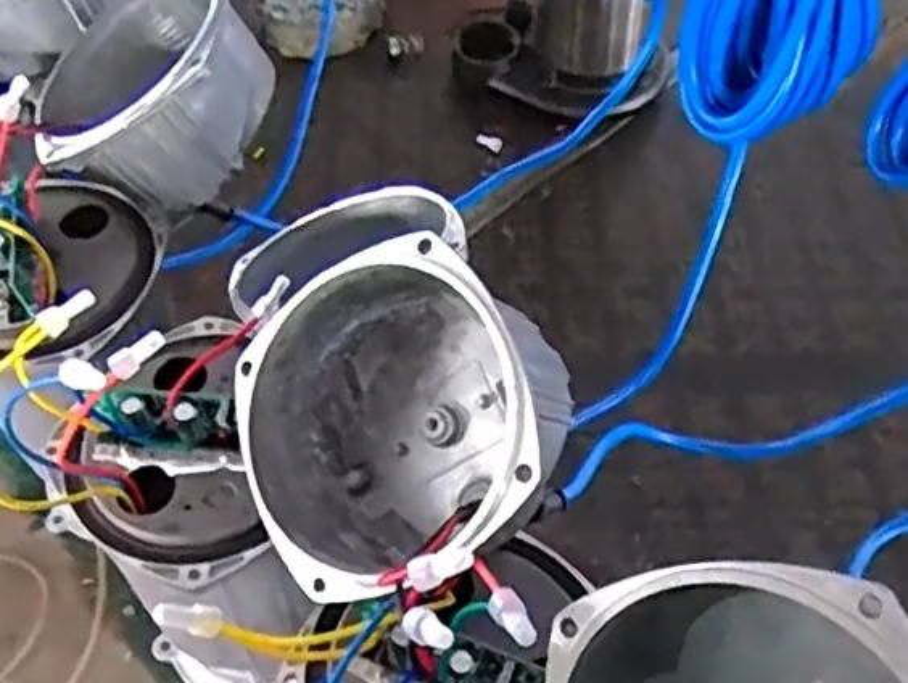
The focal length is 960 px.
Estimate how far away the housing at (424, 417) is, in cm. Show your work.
Endpoints: (261, 519), (560, 356)
True size ~ 14.4 cm
Apparent size = sqrt((560 - 261)**2 + (519 - 356)**2) = 341 px
Depth = focal length * true size / apparent size = 960 * 14.4 / 341 = 40.5 cm
